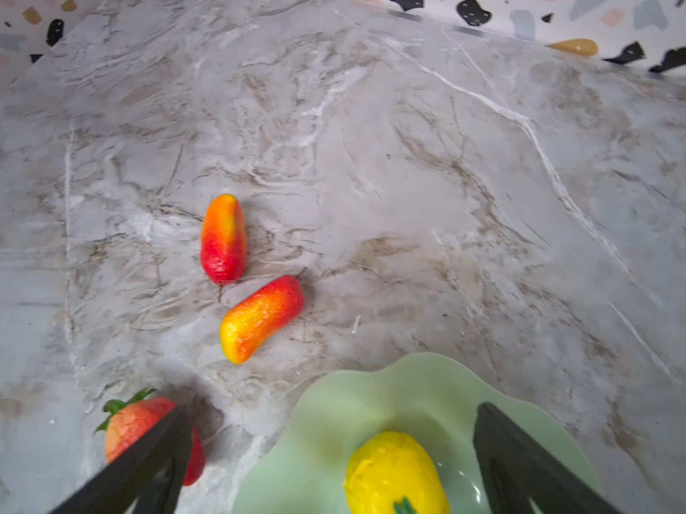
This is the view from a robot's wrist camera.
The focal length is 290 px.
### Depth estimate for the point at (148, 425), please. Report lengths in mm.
203 mm

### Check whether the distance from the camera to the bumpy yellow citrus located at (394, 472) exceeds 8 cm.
Yes

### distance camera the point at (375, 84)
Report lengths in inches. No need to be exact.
14 in

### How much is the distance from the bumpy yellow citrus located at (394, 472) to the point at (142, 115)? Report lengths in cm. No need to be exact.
47 cm

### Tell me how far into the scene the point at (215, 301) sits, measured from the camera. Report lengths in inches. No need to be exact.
11 in

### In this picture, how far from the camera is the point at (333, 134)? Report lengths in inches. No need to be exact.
14 in

